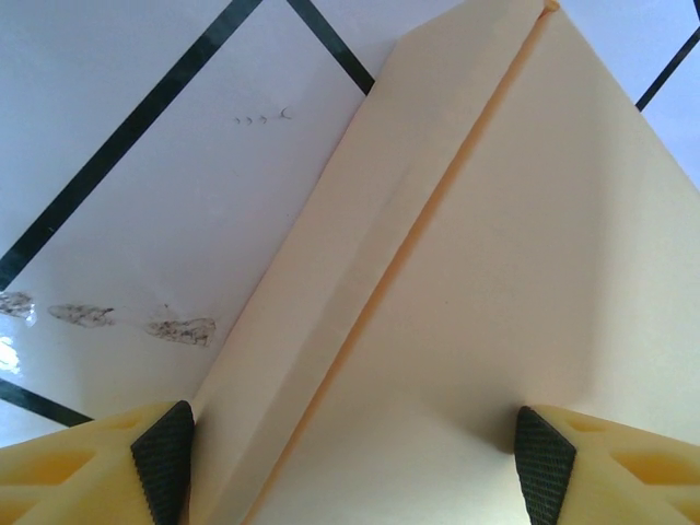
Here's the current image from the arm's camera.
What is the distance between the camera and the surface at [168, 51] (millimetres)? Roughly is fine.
83
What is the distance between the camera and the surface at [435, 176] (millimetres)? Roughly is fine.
75
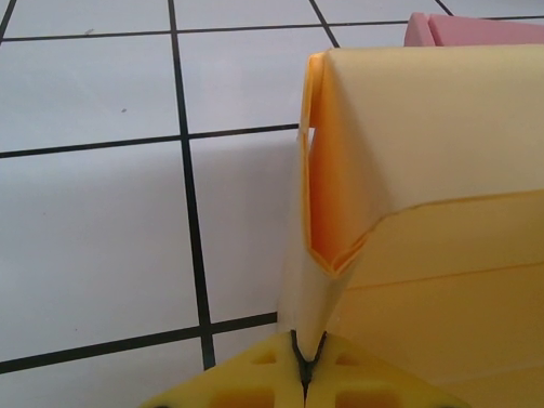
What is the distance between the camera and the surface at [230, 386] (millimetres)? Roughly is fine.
72
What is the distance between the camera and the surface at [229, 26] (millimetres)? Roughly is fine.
280
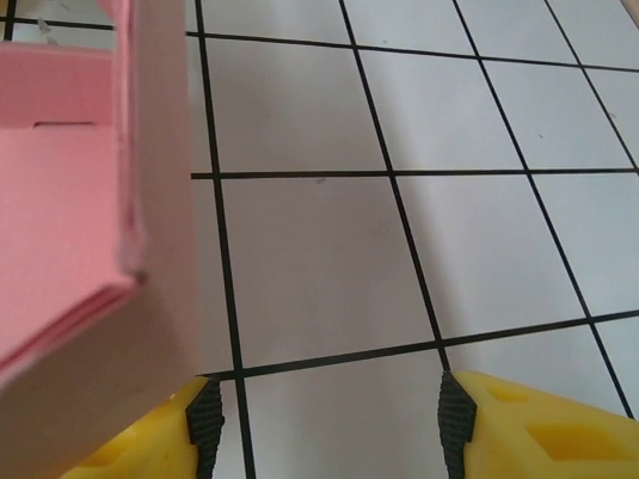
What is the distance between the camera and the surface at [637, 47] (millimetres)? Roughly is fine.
413
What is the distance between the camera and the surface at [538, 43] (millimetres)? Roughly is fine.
374
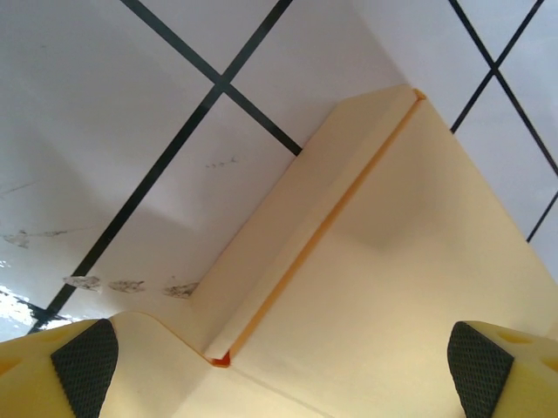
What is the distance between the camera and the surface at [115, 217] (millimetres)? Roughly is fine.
118
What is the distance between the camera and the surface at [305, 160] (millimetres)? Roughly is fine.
132
